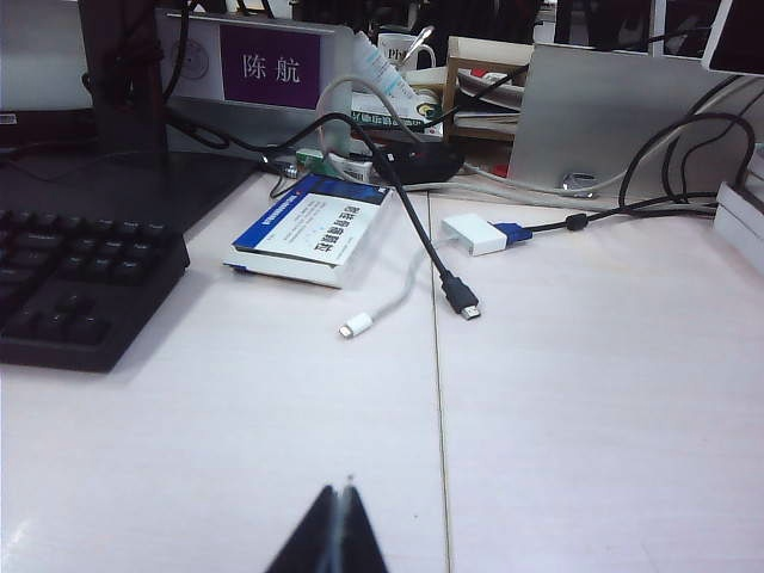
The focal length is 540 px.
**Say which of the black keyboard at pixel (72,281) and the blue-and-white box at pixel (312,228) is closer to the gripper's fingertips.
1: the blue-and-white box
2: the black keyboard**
2

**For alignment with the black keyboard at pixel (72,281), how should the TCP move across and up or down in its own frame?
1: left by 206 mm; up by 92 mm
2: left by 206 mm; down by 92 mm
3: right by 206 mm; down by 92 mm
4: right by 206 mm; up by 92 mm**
2

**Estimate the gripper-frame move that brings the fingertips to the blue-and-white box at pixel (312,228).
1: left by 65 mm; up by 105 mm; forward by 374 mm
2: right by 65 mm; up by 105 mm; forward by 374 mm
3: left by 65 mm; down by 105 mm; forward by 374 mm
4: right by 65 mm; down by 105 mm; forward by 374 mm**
3

